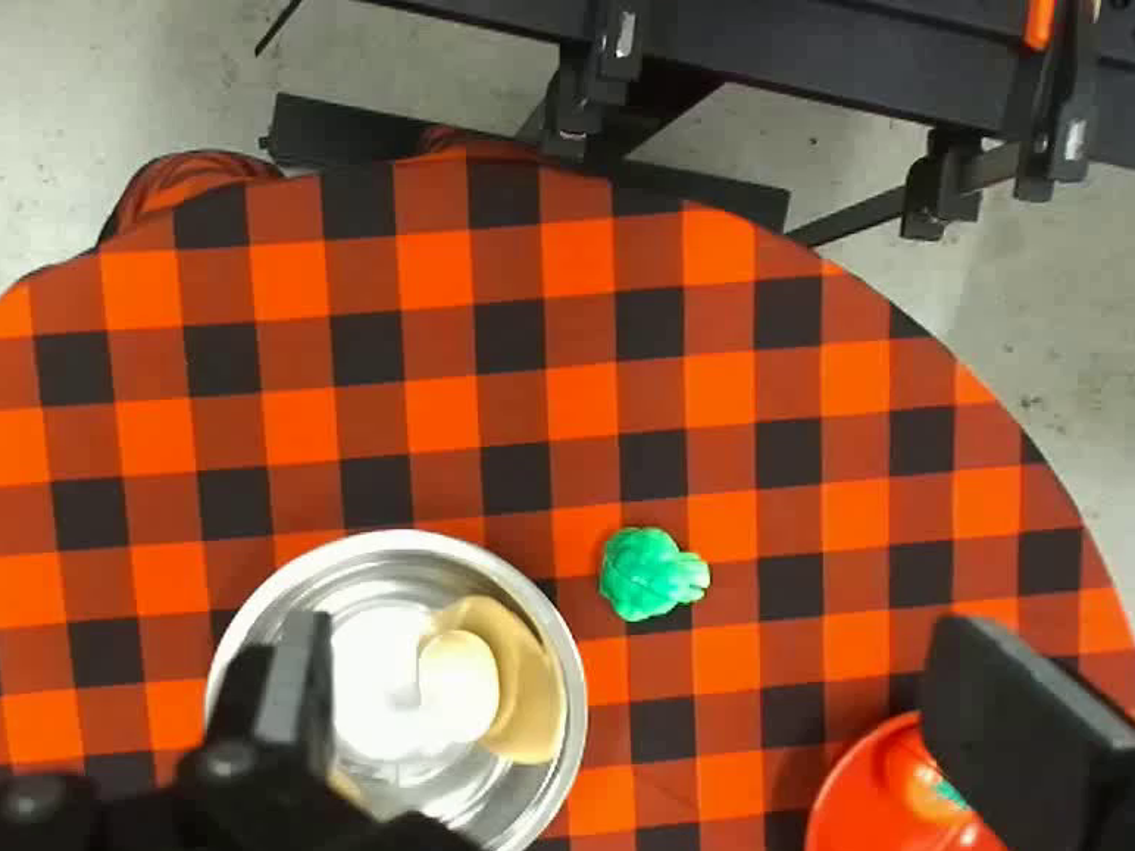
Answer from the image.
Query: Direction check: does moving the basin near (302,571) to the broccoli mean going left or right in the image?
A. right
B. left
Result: A
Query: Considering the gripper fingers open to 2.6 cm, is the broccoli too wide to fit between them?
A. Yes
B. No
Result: A
